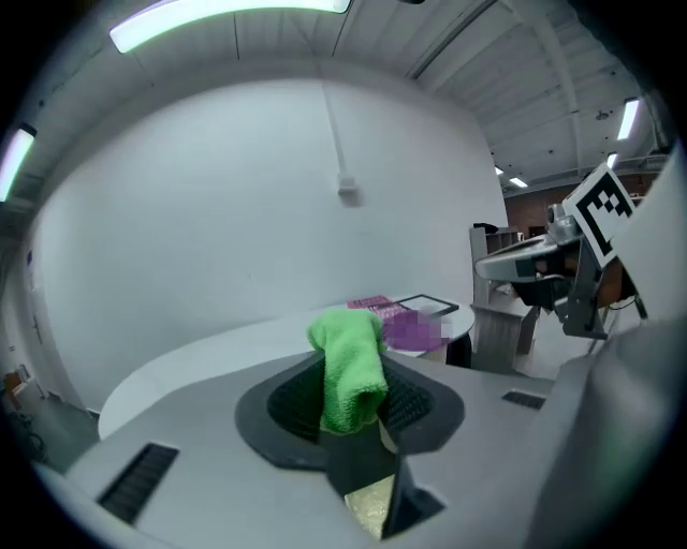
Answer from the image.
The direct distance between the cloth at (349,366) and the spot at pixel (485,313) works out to 149 cm.
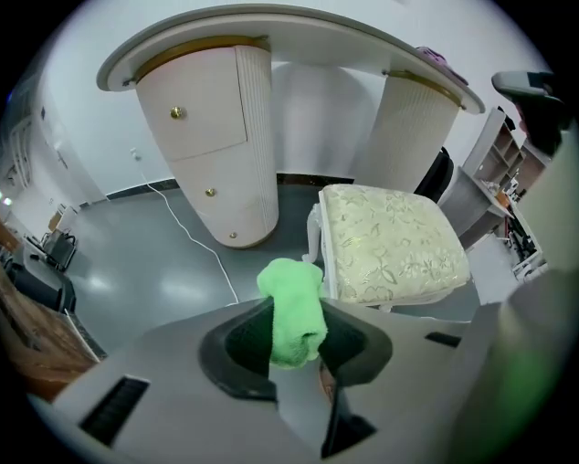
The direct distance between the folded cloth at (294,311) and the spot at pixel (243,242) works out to 54 cm.
